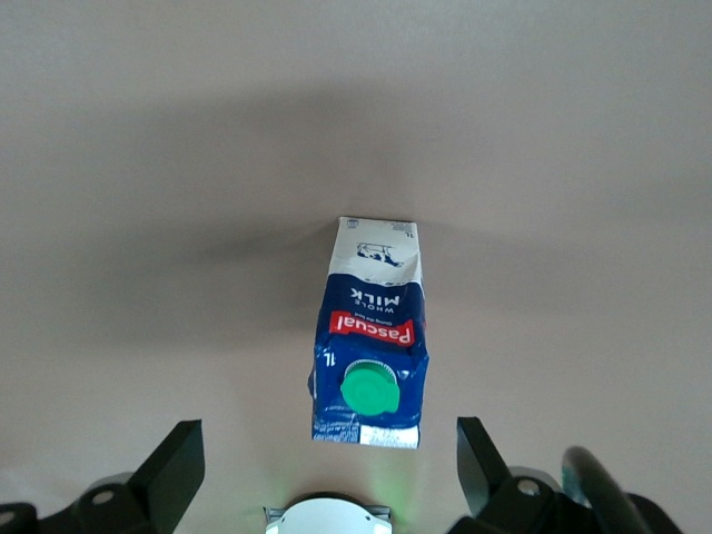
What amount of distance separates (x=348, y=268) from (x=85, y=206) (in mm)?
283

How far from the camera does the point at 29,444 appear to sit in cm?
58.6

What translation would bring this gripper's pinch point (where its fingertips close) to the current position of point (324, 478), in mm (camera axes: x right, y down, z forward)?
(-37, 236, 438)

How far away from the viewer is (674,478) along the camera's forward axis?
58.3 cm

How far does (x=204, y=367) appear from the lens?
0.513 m

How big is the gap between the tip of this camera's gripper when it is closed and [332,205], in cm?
27.8

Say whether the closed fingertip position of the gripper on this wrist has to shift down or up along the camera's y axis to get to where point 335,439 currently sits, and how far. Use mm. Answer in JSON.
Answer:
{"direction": "down", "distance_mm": 51}

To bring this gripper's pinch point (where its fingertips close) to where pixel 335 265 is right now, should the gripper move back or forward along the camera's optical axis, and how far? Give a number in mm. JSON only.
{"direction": "forward", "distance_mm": 173}

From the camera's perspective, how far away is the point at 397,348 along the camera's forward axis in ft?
0.877

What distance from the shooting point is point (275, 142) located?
0.388 m

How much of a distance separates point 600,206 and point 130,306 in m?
0.498

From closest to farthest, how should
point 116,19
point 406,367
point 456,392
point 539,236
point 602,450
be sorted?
point 406,367 → point 116,19 → point 539,236 → point 456,392 → point 602,450

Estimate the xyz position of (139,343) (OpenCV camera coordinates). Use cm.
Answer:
(-25.5, 8.7, 49.8)

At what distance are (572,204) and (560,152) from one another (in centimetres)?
5.3

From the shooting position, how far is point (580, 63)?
1.150 feet

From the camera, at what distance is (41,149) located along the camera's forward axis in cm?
39.6

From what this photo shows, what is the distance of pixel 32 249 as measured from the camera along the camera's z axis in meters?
0.445

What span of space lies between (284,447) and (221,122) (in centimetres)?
41.8

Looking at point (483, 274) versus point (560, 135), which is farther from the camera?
point (483, 274)

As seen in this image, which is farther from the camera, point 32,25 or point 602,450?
point 602,450

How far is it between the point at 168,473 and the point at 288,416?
447 millimetres

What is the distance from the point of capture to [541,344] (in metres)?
0.483

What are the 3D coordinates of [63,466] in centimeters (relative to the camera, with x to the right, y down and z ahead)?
(-41.8, 28.1, 60.5)

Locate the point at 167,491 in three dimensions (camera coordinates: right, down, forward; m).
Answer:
(-0.054, 0.063, 0.121)

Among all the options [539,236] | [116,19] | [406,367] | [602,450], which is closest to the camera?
[406,367]

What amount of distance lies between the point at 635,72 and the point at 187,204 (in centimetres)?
41.3
